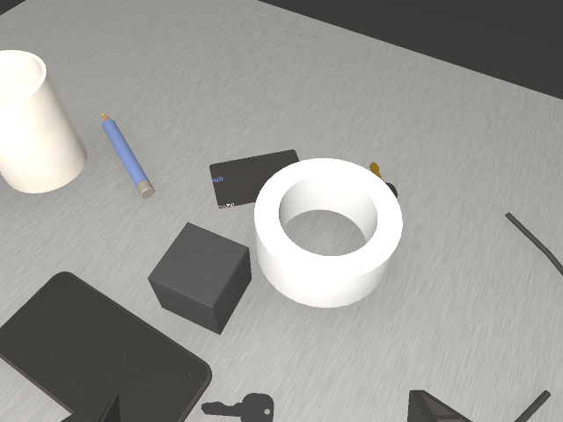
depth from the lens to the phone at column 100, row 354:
319 millimeters
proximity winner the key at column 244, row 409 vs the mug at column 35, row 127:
the key
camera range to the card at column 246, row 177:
426 millimeters
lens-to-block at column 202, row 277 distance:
308 millimeters
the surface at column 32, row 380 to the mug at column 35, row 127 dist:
192 millimeters
